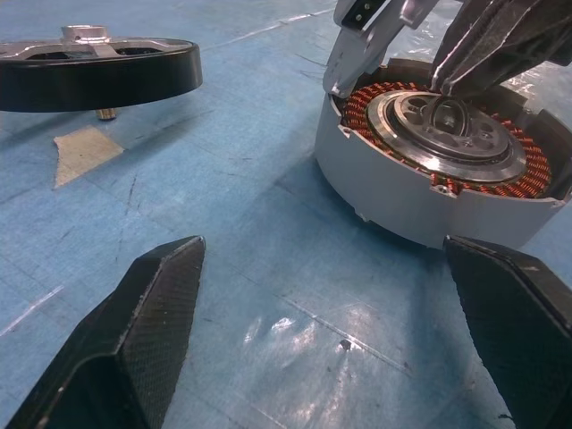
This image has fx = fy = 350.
From the look of it, the wall @ x=421, y=191 is 98mm from the camera.
The direct distance between the wall @ x=421, y=191 and the spot at x=207, y=160 works out to 81mm.
Seen from the camera, the spot at x=14, y=298 lies at a depth of 89mm.
From the lens, the spot at x=237, y=15 is about 255mm away.
In the comparison between the spot at x=199, y=330 and the spot at x=207, y=160, the closer to the camera is the spot at x=199, y=330.
As the crow flies, the spot at x=395, y=116 to the spot at x=199, y=330 is 95mm.
The depth of the spot at x=395, y=116 is 124mm.
